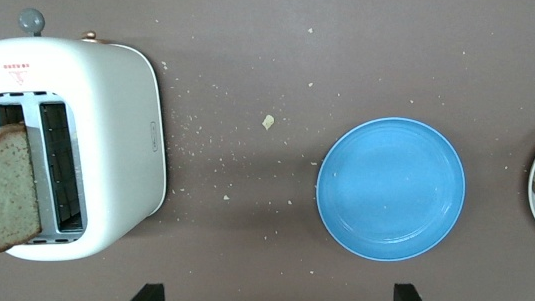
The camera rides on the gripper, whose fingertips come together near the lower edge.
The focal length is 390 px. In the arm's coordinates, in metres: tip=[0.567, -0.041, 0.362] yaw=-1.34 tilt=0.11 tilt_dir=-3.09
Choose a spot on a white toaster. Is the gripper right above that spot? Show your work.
White toaster: pixel (85, 95)
Going straight down, the gripper lands at: (302, 139)
Gap right in the image ≈ -0.198 m
Gap up in the image ≈ 0.073 m
Image right, in the arm's axes = (cos(yaw), sin(yaw)) = (cos(-1.34), sin(-1.34)) = (0.229, -0.973)
Image up, in the arm's axes = (-sin(yaw), cos(yaw)) = (0.973, 0.229)
Move = gap right × image right + gap up × image up = -0.198 × (0.229, -0.973) + 0.073 × (0.973, 0.229) = (0.026, 0.209) m
New position = tip + move = (0.567, -0.041) + (0.026, 0.209) = (0.593, 0.168) m
Length of the move = √(0.026² + 0.209²) = 0.211 m
Lined up (within 0.02 m)? 0.211 ≥ 0.02, so no
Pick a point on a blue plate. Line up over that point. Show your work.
Blue plate: pixel (392, 176)
Going straight down, the gripper lands at: (302, 139)
Gap right in the image ≈ 0.122 m
Gap up in the image ≈ -0.052 m
Image right, in the arm's axes = (cos(yaw), sin(yaw)) = (cos(-1.34), sin(-1.34)) = (0.229, -0.973)
Image up, in the arm's axes = (-sin(yaw), cos(yaw)) = (0.973, 0.229)
Move = gap right × image right + gap up × image up = 0.122 × (0.229, -0.973) + (-0.052) × (0.973, 0.229) = (-0.023, -0.131) m
New position = tip + move = (0.567, -0.041) + (-0.023, -0.131) = (0.544, -0.172) m
Length of the move = √((-0.023)² + (-0.131)²) = 0.133 m
Lined up already (within 0.02 m)? 0.133 ≥ 0.02, so no
